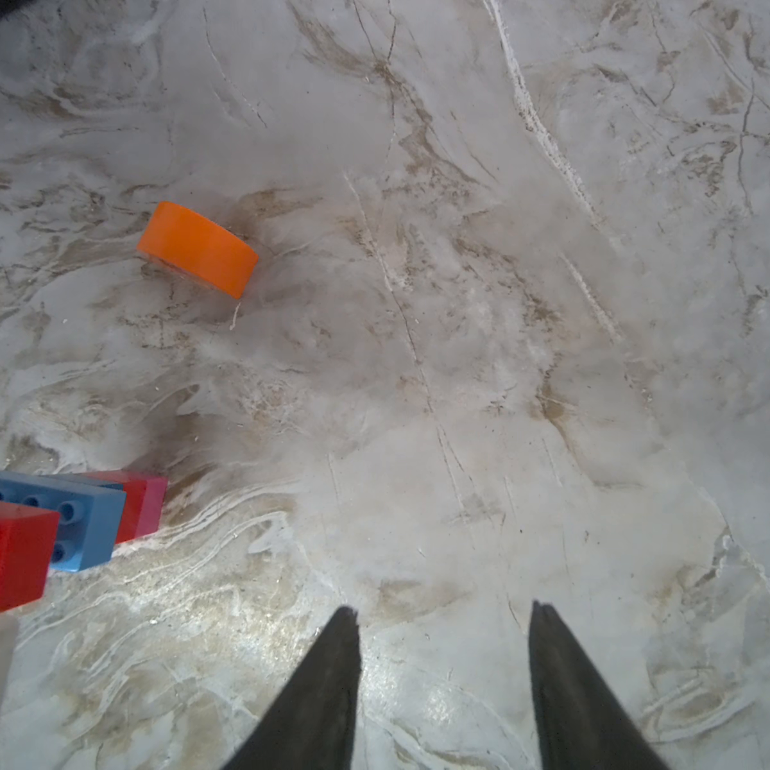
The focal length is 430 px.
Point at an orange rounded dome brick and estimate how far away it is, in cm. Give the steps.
Position in the image: (194, 244)
Opposite edges: (187, 273), (212, 222)
Apparent span = sqrt((212 - 187)**2 + (273 - 222)**2) = 57 px
Physical span ~ 3.2 cm
Depth = focal length * physical span / apparent span = 430 * 3.2 / 57 = 24.1 cm
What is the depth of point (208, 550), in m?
0.267
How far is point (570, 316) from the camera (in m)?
0.290
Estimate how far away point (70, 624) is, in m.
0.260
